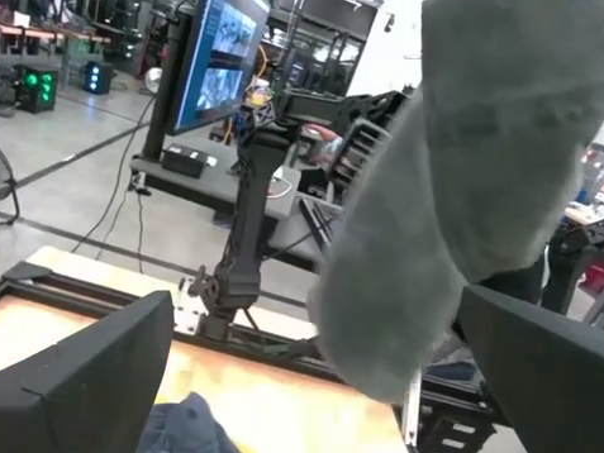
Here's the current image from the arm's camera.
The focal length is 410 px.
[request] Could you estimate how far the surface at (222, 87) is from the camera?
(A) 4.76 m
(B) 1.32 m
(C) 2.51 m
[reply] B
[request] What depth does the camera see the surface at (100, 284) at?
(A) 1.20 m
(B) 0.78 m
[reply] B
[request] What depth does the camera see the surface at (270, 156) at?
(A) 0.67 m
(B) 0.38 m
(C) 2.13 m
(D) 1.20 m
[reply] A
[request] I want to know how far the surface at (222, 380) is from the camera.
(A) 0.69 m
(B) 1.19 m
[reply] A
[request] If you measured straight from the surface at (119, 210) to the surface at (79, 99) with a ruler, what would you get?
(A) 3.68 m
(B) 2.46 m
[reply] A
[request] From the camera, how far is the surface at (119, 210)?
(A) 5.24 m
(B) 3.11 m
[reply] B
